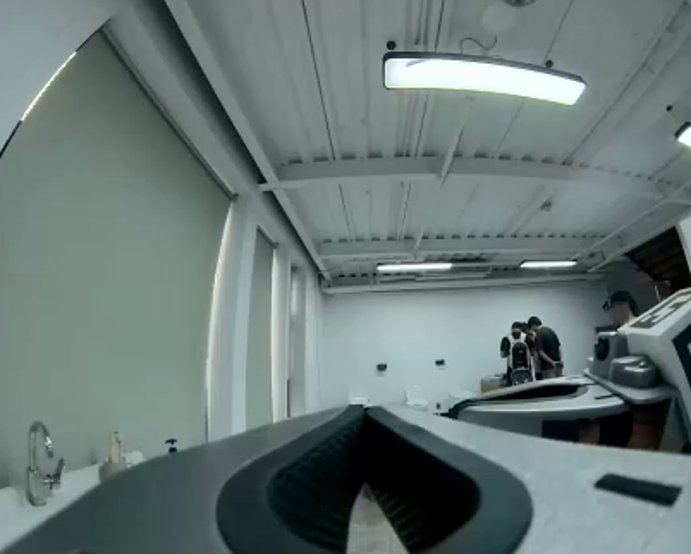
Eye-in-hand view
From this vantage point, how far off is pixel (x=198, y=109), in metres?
1.3 m.
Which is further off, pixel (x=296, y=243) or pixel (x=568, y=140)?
Pixel (x=296, y=243).
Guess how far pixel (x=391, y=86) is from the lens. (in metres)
1.2 m.
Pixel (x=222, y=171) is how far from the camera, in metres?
1.8 m.
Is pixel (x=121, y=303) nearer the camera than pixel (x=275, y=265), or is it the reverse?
Pixel (x=121, y=303).
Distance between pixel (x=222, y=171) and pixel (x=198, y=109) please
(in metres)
0.6 m.
